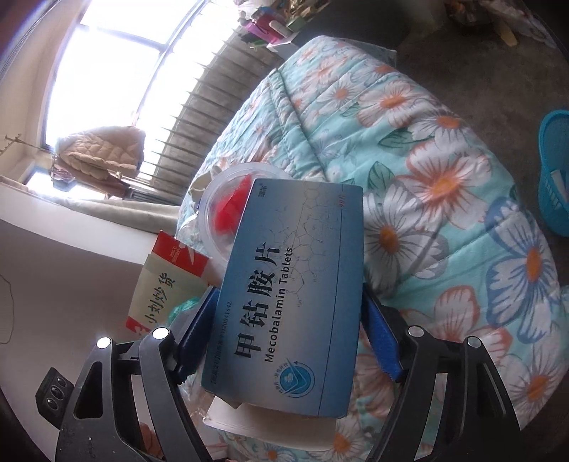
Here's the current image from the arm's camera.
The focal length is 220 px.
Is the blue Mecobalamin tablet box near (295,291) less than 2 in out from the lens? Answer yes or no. No.
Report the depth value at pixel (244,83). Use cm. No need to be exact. 173 cm.
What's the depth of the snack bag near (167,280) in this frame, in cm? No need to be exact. 22 cm.
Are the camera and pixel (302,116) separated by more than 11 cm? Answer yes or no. Yes.
